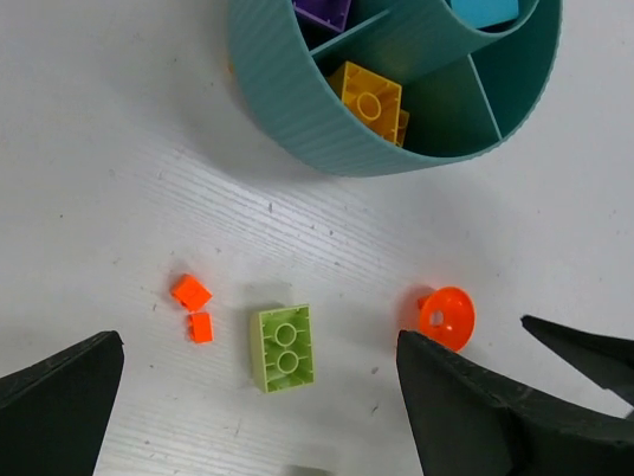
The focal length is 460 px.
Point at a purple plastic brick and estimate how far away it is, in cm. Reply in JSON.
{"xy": [335, 20], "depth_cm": 19.4}
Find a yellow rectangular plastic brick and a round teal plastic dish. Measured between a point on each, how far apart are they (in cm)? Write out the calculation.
Yellow rectangular plastic brick: pixel (367, 94), depth ≈ 21.4 cm
Round teal plastic dish: pixel (474, 83), depth ≈ 20.9 cm
Difference in the image plane ≈ 4.8 cm
Depth difference = 21.4 − 20.9 = 0.5 cm
Total distance = √(difference in the image plane² + depth difference²) = √(4.8² + 0.5²) = 4.8 cm
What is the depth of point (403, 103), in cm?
25.2
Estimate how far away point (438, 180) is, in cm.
32.2
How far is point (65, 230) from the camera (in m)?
0.23
